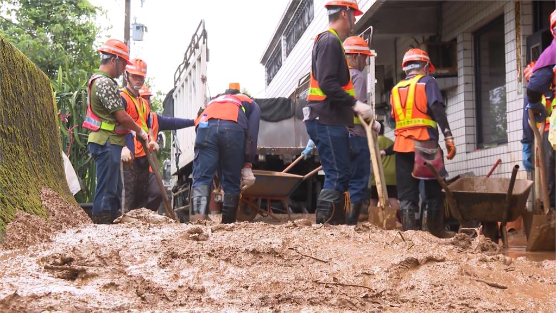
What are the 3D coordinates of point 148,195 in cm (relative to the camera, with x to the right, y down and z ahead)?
(-151, 46, 780)

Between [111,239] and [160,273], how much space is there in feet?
2.08

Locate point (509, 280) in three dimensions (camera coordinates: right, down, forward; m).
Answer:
(1.05, 0.56, 3.04)

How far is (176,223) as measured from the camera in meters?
4.18

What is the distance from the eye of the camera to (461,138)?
1052 cm

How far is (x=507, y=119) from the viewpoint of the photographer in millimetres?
9180

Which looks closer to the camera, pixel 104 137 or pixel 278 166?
pixel 104 137

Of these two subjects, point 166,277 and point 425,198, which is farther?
point 425,198

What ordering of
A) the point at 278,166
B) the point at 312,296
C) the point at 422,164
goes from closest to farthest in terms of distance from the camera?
the point at 312,296 < the point at 422,164 < the point at 278,166

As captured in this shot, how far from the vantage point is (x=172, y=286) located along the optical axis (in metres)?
2.68

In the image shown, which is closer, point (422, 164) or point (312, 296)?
point (312, 296)

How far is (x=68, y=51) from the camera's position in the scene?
22.4 metres

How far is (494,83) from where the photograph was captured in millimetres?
10000

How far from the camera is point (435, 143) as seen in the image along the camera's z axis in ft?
22.4

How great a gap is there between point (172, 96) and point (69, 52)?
942 centimetres

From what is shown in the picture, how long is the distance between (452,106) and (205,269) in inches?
346

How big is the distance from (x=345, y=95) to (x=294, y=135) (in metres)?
4.16

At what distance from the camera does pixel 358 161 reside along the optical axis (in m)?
6.57

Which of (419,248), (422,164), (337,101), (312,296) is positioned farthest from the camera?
(422,164)

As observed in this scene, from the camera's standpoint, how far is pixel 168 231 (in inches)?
144

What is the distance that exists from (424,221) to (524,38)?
2.74m

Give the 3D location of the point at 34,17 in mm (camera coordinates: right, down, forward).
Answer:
(-8329, -4745, 22844)

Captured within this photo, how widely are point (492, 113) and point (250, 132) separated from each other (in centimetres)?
461
